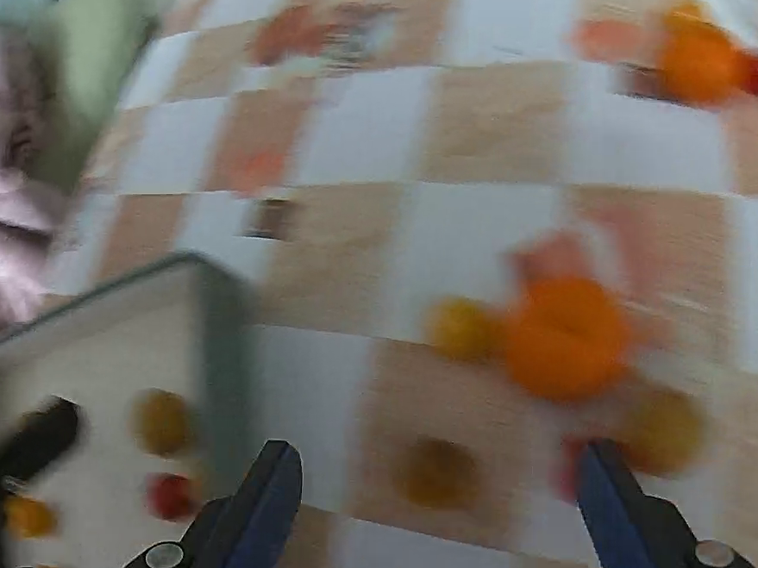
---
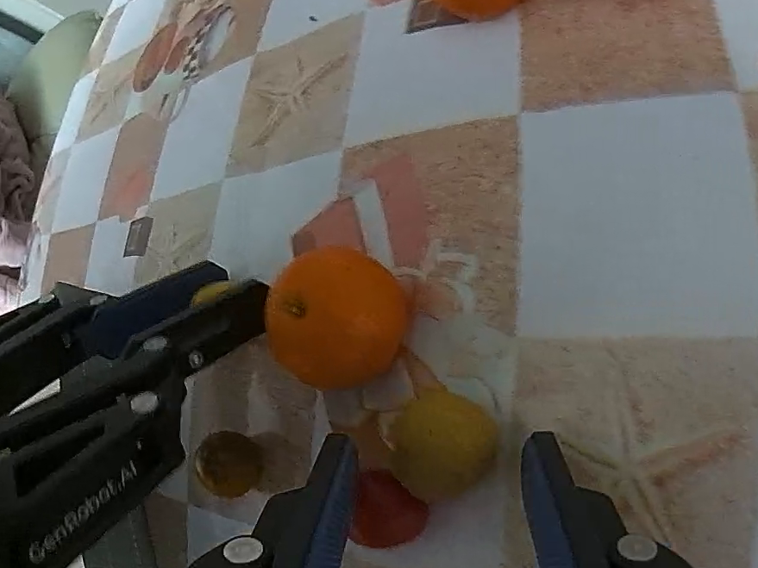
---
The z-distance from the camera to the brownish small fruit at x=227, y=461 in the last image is 15.5 centimetres.
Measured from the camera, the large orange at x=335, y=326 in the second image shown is 13.1 centimetres away.
